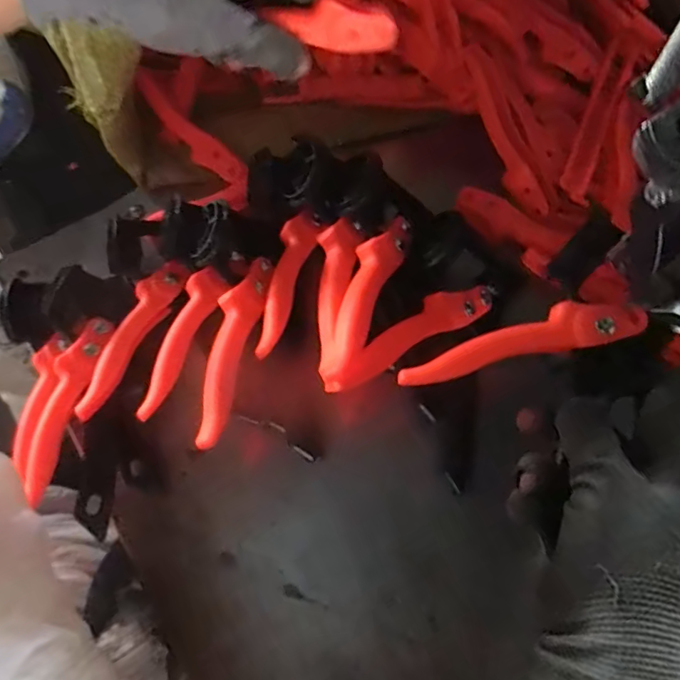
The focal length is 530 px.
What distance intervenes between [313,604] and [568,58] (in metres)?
0.413

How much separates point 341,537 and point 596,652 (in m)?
0.168

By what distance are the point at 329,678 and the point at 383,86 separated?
1.335 feet

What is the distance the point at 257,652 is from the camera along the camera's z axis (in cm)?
31.5

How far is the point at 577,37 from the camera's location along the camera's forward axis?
37.7 centimetres

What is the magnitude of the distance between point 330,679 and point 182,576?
0.354ft

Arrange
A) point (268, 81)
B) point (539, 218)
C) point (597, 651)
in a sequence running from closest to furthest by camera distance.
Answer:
point (597, 651)
point (539, 218)
point (268, 81)

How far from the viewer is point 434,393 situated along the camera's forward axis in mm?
340

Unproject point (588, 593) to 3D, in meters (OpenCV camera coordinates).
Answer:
(0.095, 0.097, 0.202)

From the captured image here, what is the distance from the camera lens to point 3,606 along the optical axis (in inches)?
7.51

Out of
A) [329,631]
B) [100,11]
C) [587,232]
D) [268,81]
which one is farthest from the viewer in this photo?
[268,81]

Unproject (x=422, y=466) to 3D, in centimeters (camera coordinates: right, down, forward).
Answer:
(5.3, 8.1, 33.7)

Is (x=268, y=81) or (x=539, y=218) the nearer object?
(x=539, y=218)

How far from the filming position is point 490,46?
1.212ft

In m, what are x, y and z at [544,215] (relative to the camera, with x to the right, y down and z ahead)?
(0.143, -0.087, 0.369)

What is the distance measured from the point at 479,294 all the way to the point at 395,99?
182 mm

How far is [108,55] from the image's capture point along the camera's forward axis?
1.086ft

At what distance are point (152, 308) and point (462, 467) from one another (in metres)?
0.224

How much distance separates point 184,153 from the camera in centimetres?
41.4

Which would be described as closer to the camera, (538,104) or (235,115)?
(538,104)

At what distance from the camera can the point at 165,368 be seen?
0.320 metres

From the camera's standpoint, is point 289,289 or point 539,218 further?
point 539,218

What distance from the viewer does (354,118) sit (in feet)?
1.335
